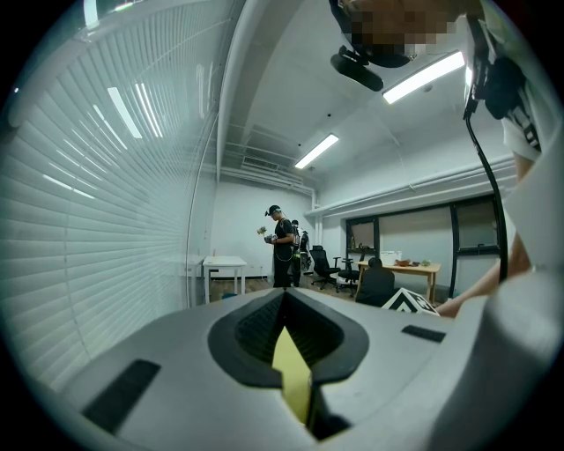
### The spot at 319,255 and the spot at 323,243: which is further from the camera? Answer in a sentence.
That's the spot at 323,243.

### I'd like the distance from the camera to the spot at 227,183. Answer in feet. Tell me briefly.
Somewhere near 10.9 feet.

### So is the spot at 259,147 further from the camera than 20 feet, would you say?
nope

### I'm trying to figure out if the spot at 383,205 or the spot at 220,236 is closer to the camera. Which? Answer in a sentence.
The nearer one is the spot at 383,205.

